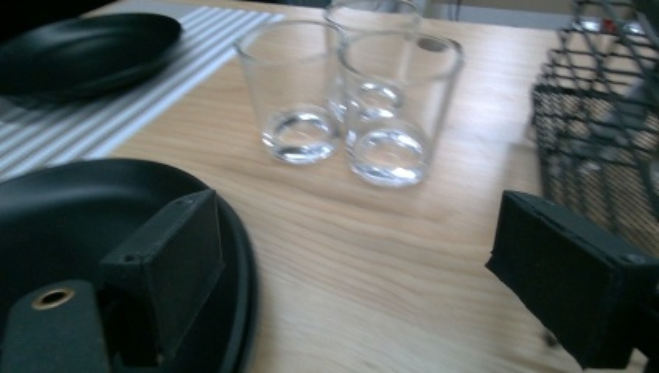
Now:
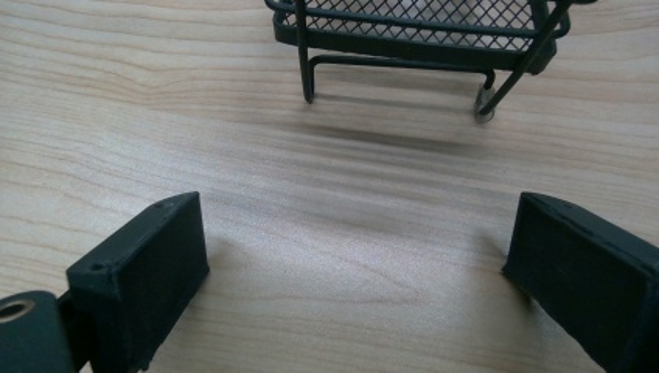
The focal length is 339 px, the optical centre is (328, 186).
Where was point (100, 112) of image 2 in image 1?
[384, 325]
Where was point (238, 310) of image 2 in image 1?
out of view
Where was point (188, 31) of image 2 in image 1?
[433, 259]
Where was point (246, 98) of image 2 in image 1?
[494, 332]
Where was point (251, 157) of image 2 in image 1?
out of view
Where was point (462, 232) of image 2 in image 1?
out of view
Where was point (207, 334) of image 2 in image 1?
out of view
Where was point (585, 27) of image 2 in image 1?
out of view
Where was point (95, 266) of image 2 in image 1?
on the gripper
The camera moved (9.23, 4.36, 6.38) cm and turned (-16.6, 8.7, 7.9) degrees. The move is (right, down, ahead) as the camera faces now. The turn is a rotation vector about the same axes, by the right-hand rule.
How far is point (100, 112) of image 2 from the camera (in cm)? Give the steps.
In image 1: (384, 325)
Lens distortion: small
Without the rotation = (384, 325) rotated by (16.6, -8.7, -7.9) degrees = (340, 214)
Shift in x = 340 - 100 = 240 px
Pixels from centre = 340 - 328 = 12 px
Depth = (focal length × move right - pixels from centre × move ahead) / shift = (339 × 9.23 - 12 × 6.38) / 240 = (3128.97 - 76.56) / 240 = 3052.41 / 240 = 12.7 cm
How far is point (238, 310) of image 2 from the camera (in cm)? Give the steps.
In image 1: out of view, so can't triangulate
Estimated depth ≈ 9.3 cm
